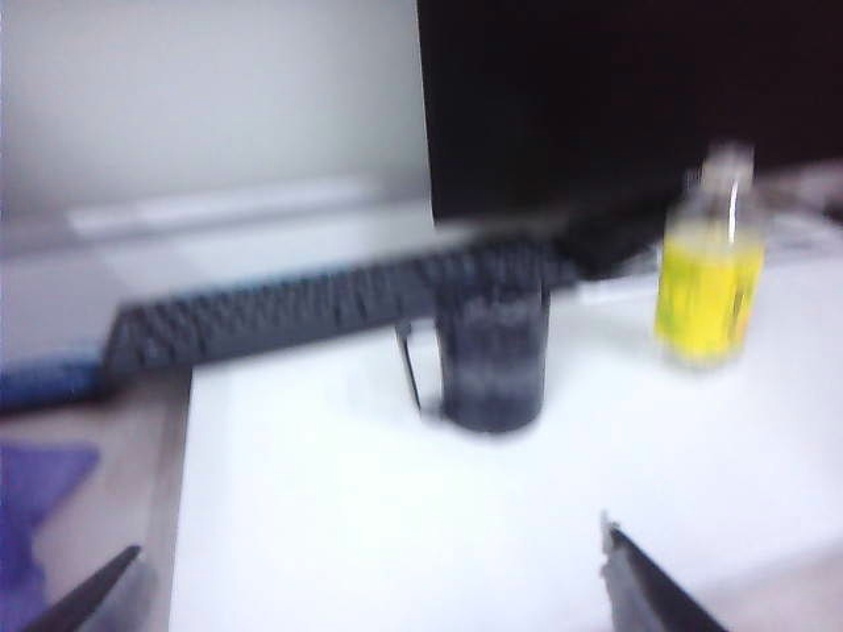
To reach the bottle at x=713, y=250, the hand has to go right.
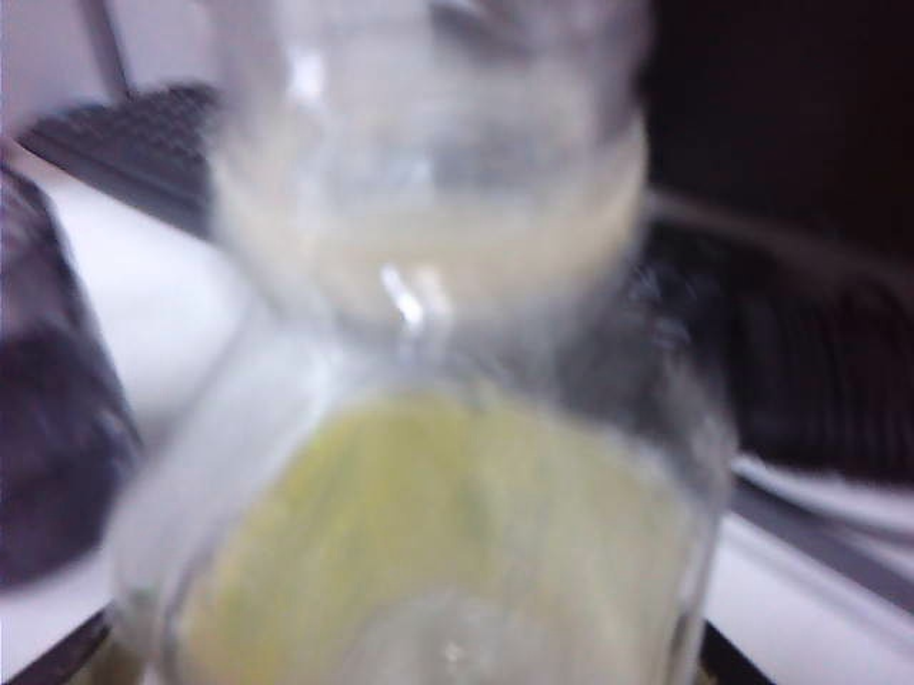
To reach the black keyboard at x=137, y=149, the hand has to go left.
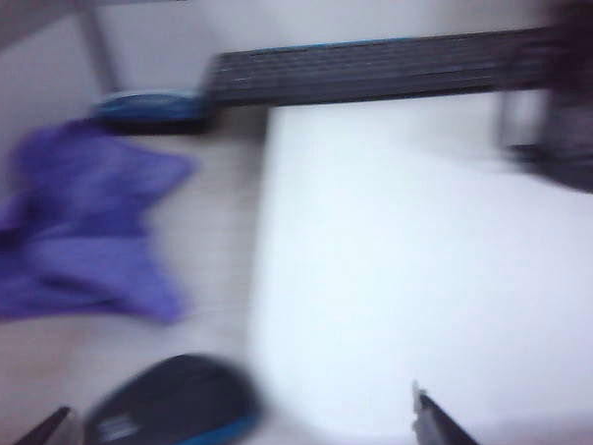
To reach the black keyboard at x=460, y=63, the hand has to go right.
